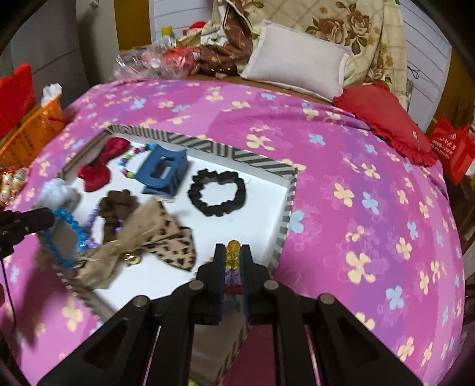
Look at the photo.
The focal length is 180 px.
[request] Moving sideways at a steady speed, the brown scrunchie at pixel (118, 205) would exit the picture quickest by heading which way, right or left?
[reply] Left.
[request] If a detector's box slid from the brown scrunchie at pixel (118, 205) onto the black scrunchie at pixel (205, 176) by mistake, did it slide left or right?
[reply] Right.
